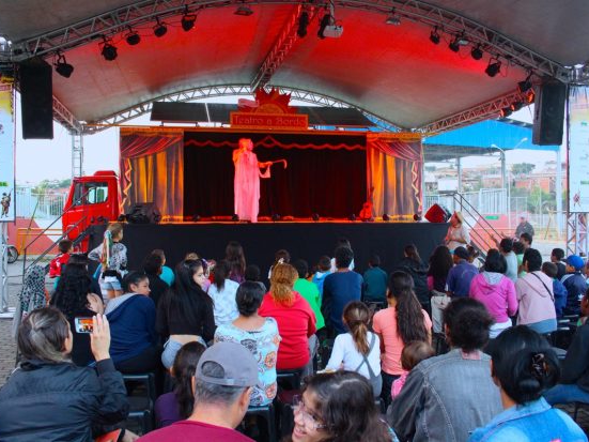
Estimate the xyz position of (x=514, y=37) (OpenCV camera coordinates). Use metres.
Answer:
(3.82, -3.17, 9.77)

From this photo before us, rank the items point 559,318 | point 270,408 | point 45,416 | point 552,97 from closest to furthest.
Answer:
point 45,416 → point 270,408 → point 559,318 → point 552,97

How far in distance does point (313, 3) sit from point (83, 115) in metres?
7.73

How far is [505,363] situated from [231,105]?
44.2 ft

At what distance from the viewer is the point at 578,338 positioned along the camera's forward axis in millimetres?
3060

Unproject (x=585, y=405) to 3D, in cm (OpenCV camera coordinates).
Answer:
(167, 106, 325)

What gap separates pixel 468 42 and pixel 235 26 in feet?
14.5

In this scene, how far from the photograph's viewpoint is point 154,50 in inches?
440

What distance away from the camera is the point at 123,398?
6.76 ft

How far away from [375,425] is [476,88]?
1185 cm

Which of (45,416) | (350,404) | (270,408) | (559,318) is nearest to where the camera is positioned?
(350,404)

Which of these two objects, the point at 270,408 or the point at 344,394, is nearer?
the point at 344,394

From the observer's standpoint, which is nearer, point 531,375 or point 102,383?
point 531,375

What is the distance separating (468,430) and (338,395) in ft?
2.93

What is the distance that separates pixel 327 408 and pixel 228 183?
12.5 m

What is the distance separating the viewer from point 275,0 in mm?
9042

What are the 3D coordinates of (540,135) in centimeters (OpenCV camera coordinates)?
(442, -154, 1013)

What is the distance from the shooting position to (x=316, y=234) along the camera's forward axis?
9.86 m

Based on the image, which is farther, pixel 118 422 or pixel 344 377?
pixel 118 422

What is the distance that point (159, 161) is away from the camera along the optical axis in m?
12.6

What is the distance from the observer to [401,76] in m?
12.7

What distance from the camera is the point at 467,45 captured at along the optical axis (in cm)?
994

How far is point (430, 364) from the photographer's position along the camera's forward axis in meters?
2.14
